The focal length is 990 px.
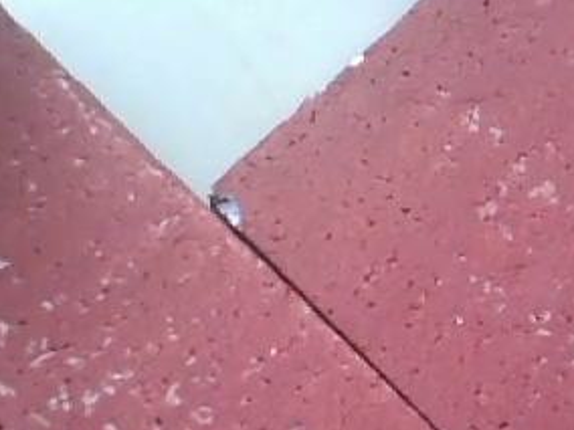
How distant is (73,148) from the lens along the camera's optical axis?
238 millimetres

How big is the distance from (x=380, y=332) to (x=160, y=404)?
0.175 feet

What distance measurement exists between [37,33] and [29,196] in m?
0.08

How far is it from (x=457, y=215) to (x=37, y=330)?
10.2 centimetres

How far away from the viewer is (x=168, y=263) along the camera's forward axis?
23.1 centimetres

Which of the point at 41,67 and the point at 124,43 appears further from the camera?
the point at 124,43

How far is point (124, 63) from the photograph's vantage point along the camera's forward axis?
0.967 feet

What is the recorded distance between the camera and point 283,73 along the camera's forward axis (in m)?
0.30

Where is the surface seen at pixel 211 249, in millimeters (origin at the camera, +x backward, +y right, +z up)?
(-233, -18, -8)

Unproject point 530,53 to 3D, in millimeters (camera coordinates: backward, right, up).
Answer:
(-254, 62, 41)

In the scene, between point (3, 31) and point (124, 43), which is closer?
point (3, 31)

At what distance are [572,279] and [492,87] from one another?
53 millimetres

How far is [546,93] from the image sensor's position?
0.824 ft

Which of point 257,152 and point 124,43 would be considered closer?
point 257,152

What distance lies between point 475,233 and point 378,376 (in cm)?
4.3

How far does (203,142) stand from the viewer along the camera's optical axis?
289 mm

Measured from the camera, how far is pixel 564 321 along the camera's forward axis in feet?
0.77

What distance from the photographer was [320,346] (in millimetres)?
229

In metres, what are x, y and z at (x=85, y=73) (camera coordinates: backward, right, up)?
(-0.294, -0.057, 0.040)

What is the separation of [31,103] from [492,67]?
11.3 cm

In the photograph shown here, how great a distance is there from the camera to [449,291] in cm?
23.6
